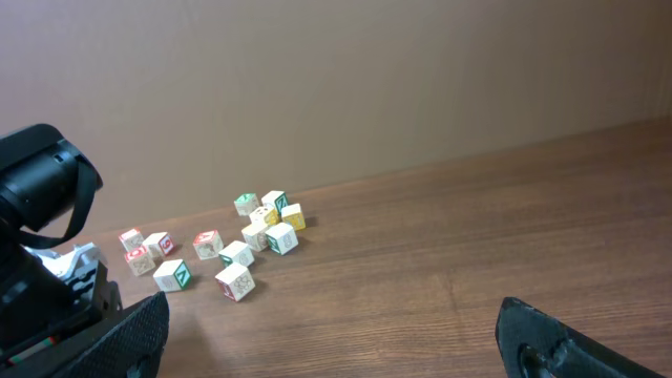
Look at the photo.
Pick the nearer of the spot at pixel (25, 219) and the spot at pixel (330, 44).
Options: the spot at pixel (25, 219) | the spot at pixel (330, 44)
the spot at pixel (25, 219)
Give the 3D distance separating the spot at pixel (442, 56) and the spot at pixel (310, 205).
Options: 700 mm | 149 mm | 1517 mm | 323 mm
323 mm
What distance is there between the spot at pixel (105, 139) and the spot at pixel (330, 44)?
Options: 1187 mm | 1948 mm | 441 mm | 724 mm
441 mm
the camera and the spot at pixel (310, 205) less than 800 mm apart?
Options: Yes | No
Yes
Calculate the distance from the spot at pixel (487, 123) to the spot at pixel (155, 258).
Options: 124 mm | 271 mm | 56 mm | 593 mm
593 mm
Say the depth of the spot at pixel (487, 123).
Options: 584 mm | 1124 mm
584 mm
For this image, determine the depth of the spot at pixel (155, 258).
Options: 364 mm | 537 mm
537 mm
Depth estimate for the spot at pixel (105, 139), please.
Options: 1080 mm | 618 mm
618 mm
